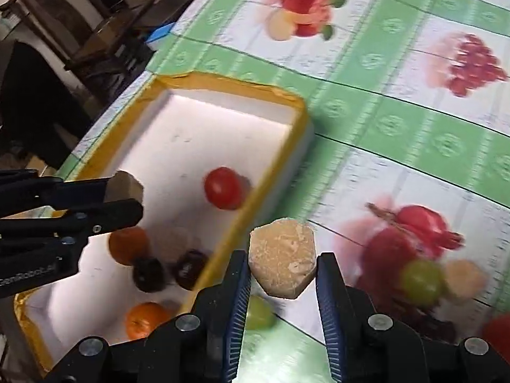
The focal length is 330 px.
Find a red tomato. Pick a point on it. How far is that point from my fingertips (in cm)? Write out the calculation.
Where the fingertips would meet: at (283, 267), depth ≈ 12.9 cm
Red tomato: at (223, 184), depth ≈ 23.4 cm
Forward = object depth - fingertip depth = 23.4 - 12.9 = 10.5 cm
Right of the fingertips ≈ -4.2 cm
Down from the fingertips ≈ -3.1 cm
Distance = √(forward² + right² + down²) = √(10.5² + (-4.2)² + (-3.1)²) = 11.7 cm
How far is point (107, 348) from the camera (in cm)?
6.5
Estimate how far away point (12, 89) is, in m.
0.875
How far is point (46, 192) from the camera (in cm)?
17.8
